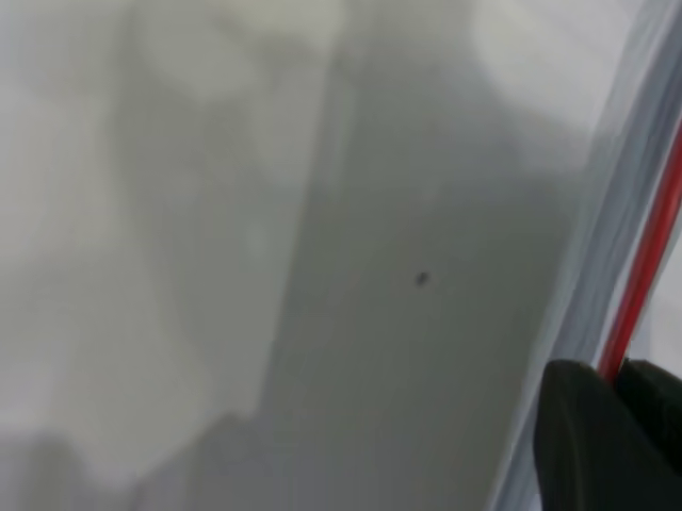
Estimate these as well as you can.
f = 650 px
(1) Looking at this photo, is the spot at pixel (21, 294) farther from the camera than the spot at pixel (359, 467)? Format: JSON
Solution: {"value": false}
(2) How much distance separates the camera from the spot at pixel (279, 493), in inches? Format: JSON
Solution: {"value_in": 8.5}
(3) If I drew a straight line from the spot at pixel (243, 197) to the spot at pixel (21, 294), how long would it be, in inches? Format: JSON
Solution: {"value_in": 3.1}
(4) How far is the spot at pixel (128, 396) from the spot at pixel (35, 23), in inches? Format: JSON
Solution: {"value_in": 4.9}
